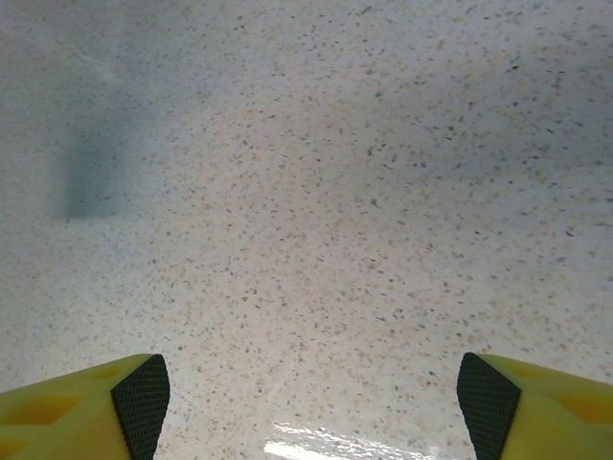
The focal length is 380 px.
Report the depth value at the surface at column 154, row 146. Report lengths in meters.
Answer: The z-distance from the camera to the surface at column 154, row 146 is 0.324 m.
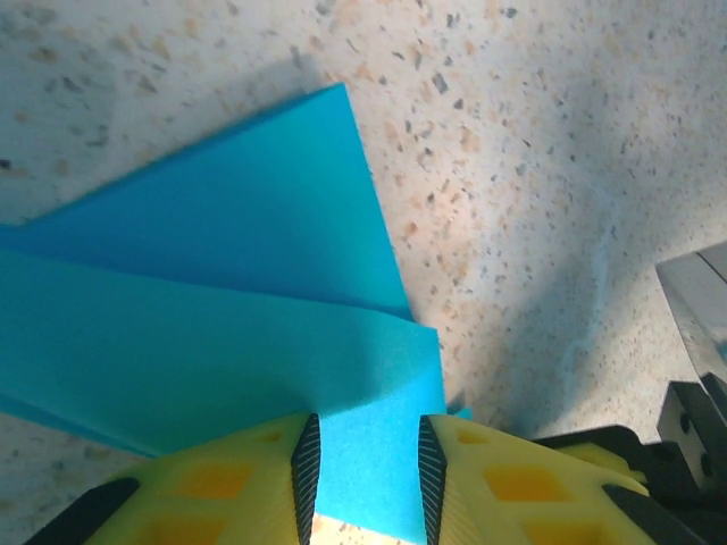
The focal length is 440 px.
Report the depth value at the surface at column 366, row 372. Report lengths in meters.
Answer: The z-distance from the camera to the surface at column 366, row 372 is 0.090 m.
